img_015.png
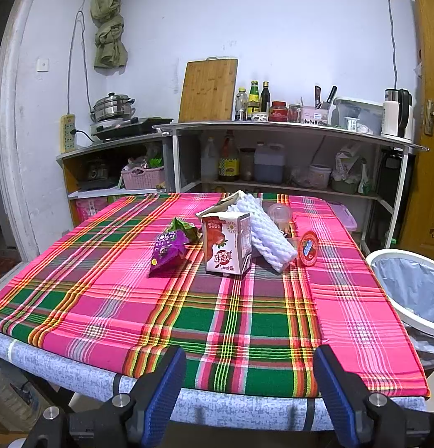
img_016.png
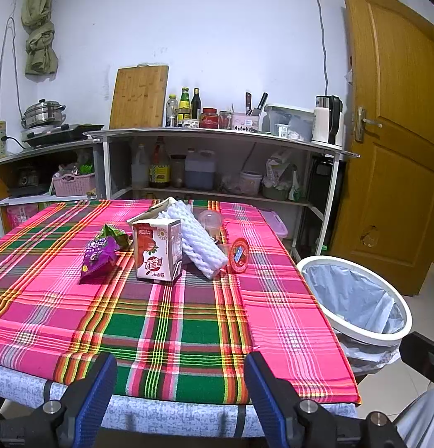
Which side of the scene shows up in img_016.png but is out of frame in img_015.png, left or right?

right

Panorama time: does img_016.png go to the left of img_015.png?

no

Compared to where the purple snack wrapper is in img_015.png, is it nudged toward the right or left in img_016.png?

left

